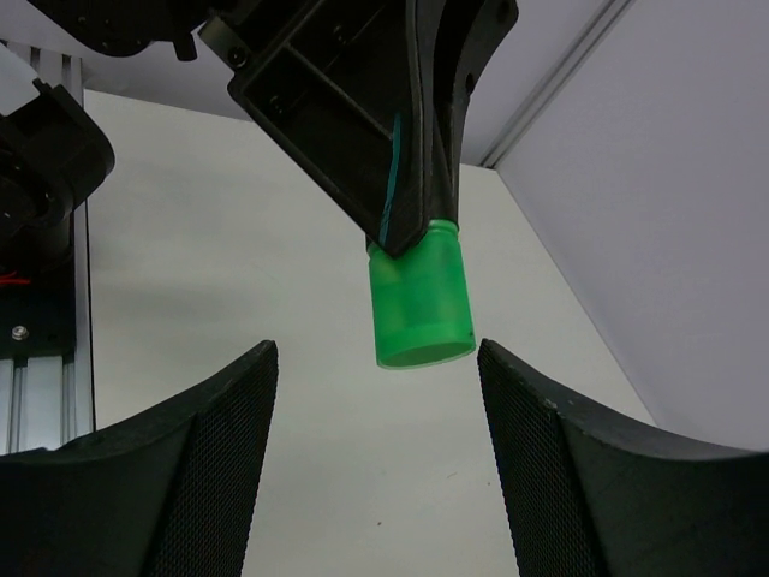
Looking through the camera, the green cap @ (x=423, y=319) is about eleven centimetres away.
